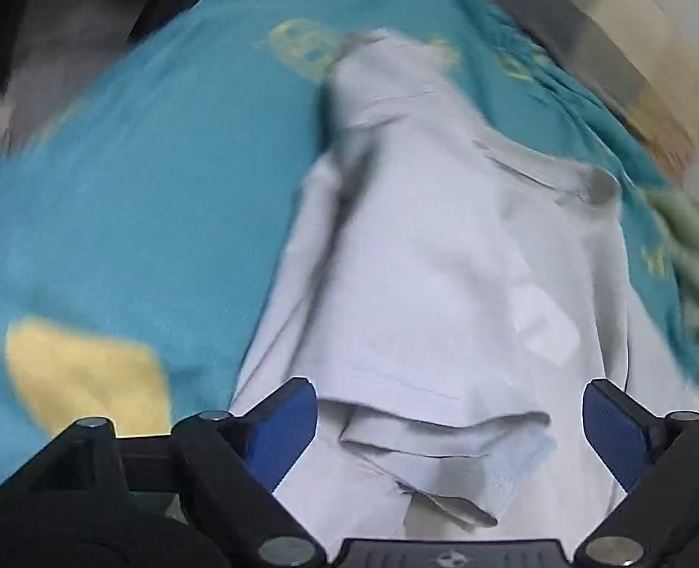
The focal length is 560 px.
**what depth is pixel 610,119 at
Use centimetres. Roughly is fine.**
About 75 cm

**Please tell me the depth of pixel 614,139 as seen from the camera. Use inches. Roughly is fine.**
About 29 in

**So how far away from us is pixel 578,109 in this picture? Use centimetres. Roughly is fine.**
About 70 cm

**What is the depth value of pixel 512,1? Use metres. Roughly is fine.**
About 0.73 m

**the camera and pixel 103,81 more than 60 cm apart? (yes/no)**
No

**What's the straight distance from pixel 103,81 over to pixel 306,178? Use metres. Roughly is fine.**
About 0.13 m

